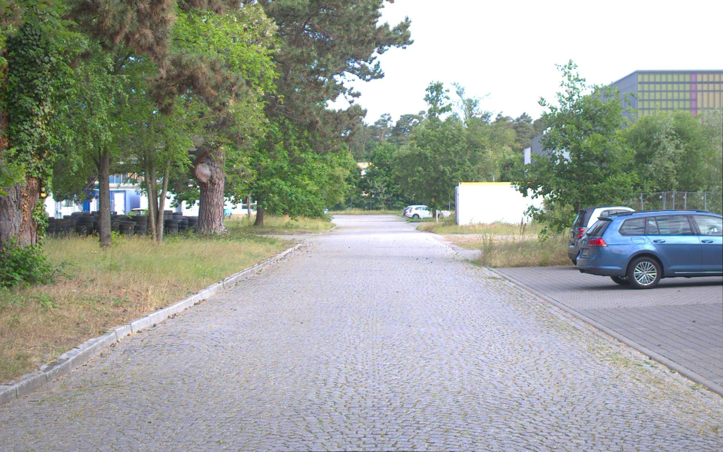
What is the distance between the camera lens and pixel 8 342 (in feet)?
44.6

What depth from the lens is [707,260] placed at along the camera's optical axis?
2447cm

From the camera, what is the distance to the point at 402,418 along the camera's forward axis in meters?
9.35

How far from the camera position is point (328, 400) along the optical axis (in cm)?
1024

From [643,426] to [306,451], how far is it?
8.81ft

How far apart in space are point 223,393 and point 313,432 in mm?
2172

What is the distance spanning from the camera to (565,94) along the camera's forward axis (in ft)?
120

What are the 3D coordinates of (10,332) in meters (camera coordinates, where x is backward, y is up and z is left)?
(-14.02, -1.19, 3.79)

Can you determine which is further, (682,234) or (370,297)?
(682,234)

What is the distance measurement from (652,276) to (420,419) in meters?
15.9

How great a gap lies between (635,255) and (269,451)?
17371 millimetres

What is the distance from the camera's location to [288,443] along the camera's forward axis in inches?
334

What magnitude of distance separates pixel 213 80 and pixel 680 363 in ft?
36.7

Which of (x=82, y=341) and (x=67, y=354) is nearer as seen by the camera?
(x=67, y=354)

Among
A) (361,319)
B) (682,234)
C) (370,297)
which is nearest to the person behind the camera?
(361,319)

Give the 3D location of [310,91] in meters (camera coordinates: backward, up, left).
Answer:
(-40.80, 4.09, 1.52)

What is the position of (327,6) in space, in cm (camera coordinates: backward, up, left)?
(-3916, 649, 98)

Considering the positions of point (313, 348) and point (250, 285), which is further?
point (250, 285)

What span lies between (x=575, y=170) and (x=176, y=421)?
2808cm

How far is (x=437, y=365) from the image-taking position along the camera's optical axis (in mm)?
12556

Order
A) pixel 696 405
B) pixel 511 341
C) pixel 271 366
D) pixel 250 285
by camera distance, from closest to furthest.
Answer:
pixel 696 405 → pixel 271 366 → pixel 511 341 → pixel 250 285

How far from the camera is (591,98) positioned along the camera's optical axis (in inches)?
1431

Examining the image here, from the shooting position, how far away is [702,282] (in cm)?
2613
